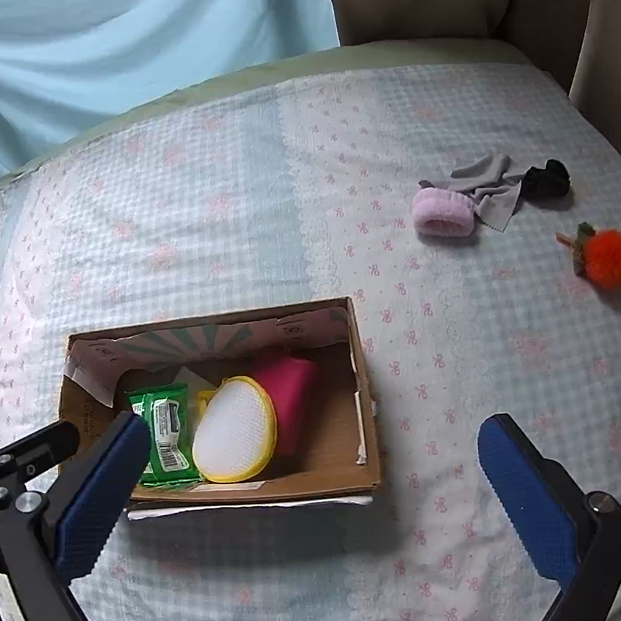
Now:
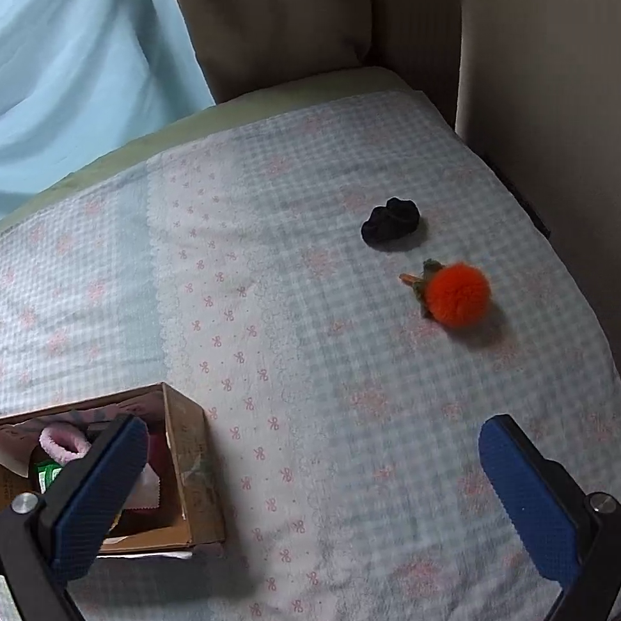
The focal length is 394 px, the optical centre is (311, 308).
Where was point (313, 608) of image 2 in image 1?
[463, 563]
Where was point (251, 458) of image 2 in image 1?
[412, 397]
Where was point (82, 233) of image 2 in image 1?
[198, 146]
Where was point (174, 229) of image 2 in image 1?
[318, 152]
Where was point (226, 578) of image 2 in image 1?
[367, 532]
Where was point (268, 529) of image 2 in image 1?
[427, 474]
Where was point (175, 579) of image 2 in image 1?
[298, 534]
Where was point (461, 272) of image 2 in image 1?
[615, 239]
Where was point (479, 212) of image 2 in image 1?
[614, 191]
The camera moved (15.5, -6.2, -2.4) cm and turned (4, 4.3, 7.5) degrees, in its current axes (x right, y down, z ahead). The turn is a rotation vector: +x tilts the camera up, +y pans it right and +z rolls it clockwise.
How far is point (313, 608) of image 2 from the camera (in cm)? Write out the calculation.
Same point in image 1: (463, 563)
Lens distortion: too large to triangulate
Estimated depth ≈ 31.9 cm
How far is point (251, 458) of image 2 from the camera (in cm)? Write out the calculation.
Same point in image 1: (412, 397)
Lens distortion: too large to triangulate
Estimated depth ≈ 41.4 cm
